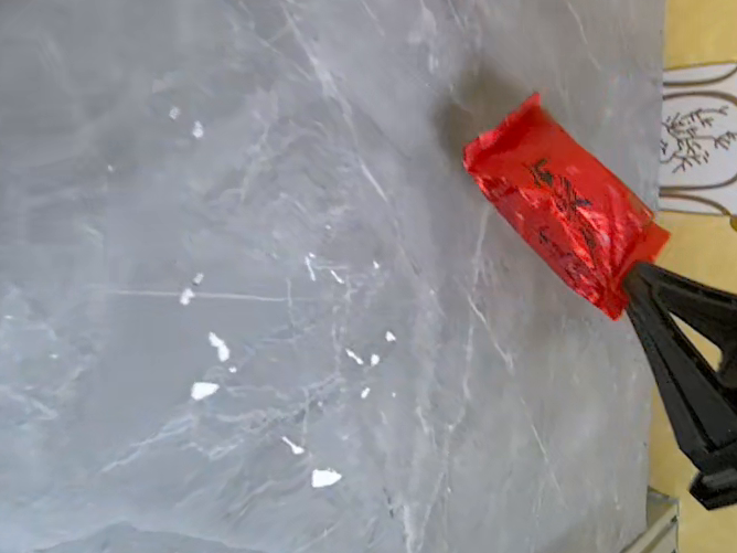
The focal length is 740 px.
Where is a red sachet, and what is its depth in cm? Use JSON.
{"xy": [545, 182], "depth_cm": 32.5}
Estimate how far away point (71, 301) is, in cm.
20.3
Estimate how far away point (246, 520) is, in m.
0.258
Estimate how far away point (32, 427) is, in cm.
19.6
